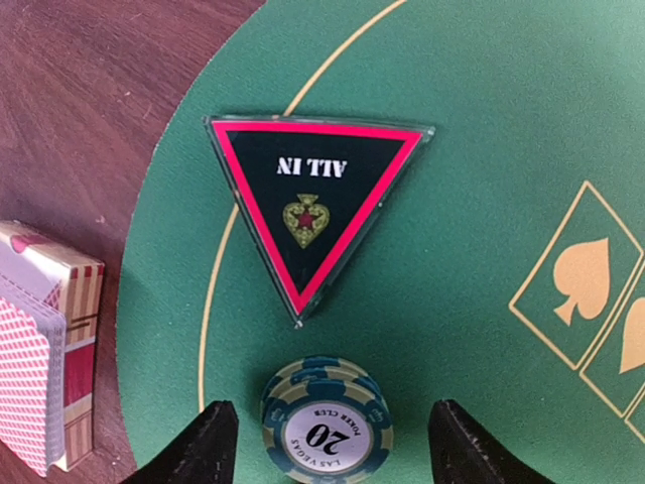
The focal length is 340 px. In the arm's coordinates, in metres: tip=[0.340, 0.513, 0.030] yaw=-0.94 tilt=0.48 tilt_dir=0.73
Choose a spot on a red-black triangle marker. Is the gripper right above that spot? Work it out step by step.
Red-black triangle marker: pixel (309, 178)
Spot straight below the gripper: (333, 422)
Error right in the picture ≈ -0.005 m
Error up in the picture ≈ 0.071 m
Picture right, in the arm's axes = (cos(yaw), sin(yaw)) = (cos(-0.94), sin(-0.94)) = (0.590, -0.808)
Picture up, in the arm's axes = (-sin(yaw), cos(yaw)) = (0.808, 0.590)
Move = error right · picture right + error up · picture up = -0.005 · (0.590, -0.808) + 0.071 · (0.808, 0.590) = (0.054, 0.046) m
Goal = tip + move = (0.340, 0.513) + (0.054, 0.046) = (0.394, 0.559) m
Length of the move = √(0.054² + 0.046²) = 0.071 m
Lined up (within 0.02 m)? 0.071 ≥ 0.02, so no
